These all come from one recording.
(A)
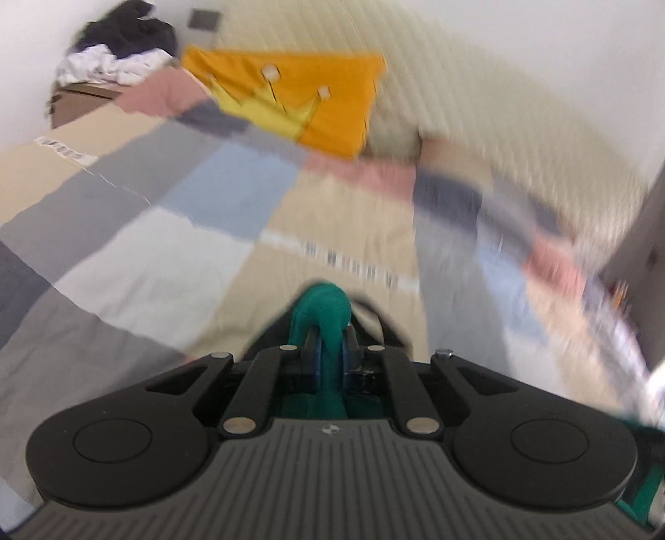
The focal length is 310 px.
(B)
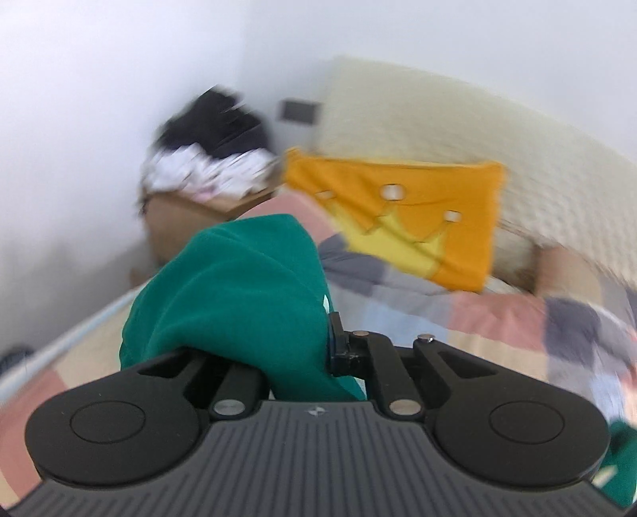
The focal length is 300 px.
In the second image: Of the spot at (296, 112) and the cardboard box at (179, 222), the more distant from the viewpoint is the spot at (296, 112).
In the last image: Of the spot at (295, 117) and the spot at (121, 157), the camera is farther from the spot at (295, 117).
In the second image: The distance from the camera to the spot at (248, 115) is 109 cm.
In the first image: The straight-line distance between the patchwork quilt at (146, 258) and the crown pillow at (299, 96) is 64 cm.
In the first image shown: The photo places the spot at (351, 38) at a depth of 79 cm.
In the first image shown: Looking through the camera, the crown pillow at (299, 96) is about 75 cm away.
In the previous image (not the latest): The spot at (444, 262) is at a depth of 54 cm.
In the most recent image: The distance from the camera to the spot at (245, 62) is 106 cm.
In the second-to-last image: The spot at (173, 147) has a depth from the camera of 50 cm.
